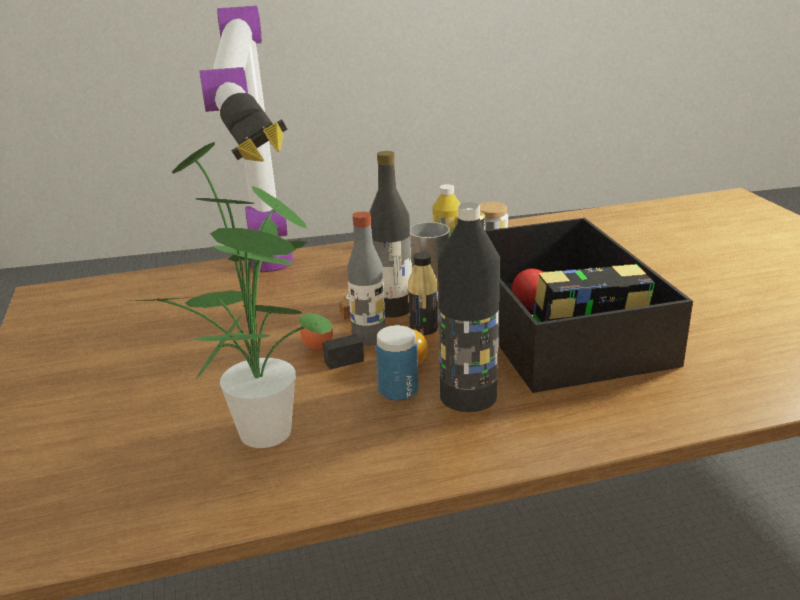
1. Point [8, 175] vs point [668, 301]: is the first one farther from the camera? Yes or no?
yes
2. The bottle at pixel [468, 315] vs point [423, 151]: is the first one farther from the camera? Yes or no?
no
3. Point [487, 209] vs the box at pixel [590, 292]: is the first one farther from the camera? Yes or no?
yes
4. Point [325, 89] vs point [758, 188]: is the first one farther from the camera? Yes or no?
no
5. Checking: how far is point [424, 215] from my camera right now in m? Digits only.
3.91
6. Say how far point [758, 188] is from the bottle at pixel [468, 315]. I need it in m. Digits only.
3.65
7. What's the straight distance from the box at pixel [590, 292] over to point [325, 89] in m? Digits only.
2.58
